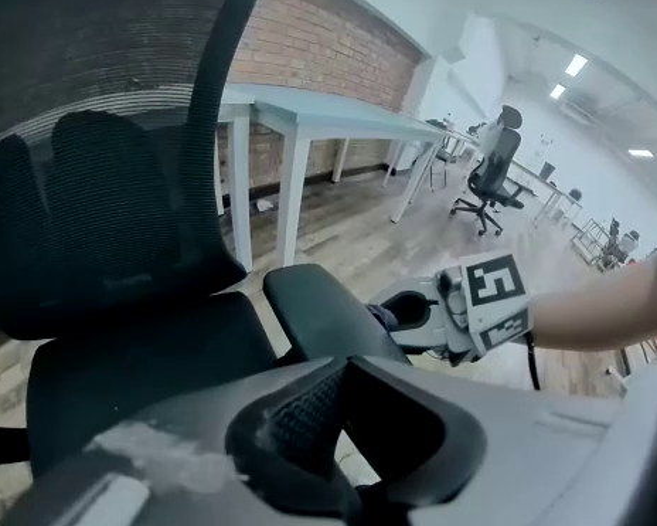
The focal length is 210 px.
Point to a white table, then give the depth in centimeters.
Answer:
[336,122], 52.3 centimeters

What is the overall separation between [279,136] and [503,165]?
6.033 ft

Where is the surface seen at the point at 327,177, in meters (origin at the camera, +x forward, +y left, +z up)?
(1.894, 0.013, 0.792)

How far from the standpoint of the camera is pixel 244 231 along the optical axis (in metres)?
0.84

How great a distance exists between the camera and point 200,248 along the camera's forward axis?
28.6 cm

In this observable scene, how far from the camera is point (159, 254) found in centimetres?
25.8

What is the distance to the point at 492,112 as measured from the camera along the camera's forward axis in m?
3.40

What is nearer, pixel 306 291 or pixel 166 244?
pixel 306 291

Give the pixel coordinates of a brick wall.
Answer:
(313, 37)

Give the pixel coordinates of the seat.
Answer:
(149,369)

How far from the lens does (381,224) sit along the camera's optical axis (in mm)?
1588

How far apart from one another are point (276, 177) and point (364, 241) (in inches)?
31.38

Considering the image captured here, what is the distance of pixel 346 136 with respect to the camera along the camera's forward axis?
595 mm

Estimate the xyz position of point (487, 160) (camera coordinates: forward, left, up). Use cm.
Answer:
(148.3, -141.3, 90.6)

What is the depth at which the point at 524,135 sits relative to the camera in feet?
10.01

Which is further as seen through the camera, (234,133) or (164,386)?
(234,133)

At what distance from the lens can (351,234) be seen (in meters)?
1.42

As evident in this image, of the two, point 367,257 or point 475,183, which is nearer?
point 367,257

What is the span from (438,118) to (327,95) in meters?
2.10

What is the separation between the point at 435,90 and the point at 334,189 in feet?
5.62
